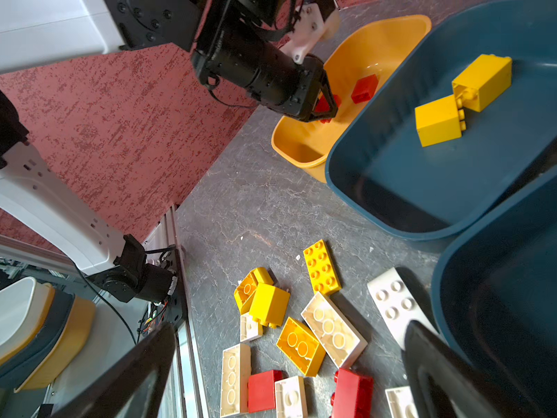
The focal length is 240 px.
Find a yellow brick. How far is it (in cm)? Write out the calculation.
Position in the image: (485, 79)
Endpoints: (471, 64), (499, 95)
Span in the image = sqrt((499 - 471)^2 + (95 - 64)^2) = 42 px
Real span: about 4.3 cm
Distance from the camera = focal length * real span / span in the image = 240 * 4.3 / 42 = 24.6 cm
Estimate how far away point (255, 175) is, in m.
0.51
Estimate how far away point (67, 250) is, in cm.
33.7
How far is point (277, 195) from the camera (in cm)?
42.9
